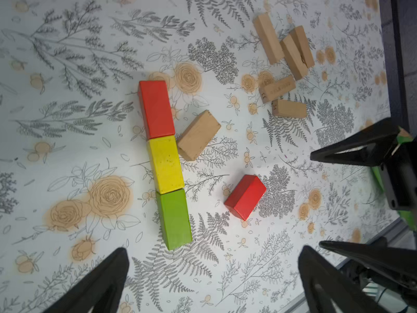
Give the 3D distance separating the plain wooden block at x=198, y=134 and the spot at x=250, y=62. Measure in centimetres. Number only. 16.8
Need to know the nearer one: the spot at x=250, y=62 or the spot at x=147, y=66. spot at x=147, y=66
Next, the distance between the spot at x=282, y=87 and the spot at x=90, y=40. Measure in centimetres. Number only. 28.4
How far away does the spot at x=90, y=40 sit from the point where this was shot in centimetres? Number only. 19.8
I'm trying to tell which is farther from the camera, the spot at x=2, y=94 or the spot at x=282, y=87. spot at x=282, y=87
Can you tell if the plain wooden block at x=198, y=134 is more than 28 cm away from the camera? nope
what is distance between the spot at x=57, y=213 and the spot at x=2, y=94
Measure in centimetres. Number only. 11.7
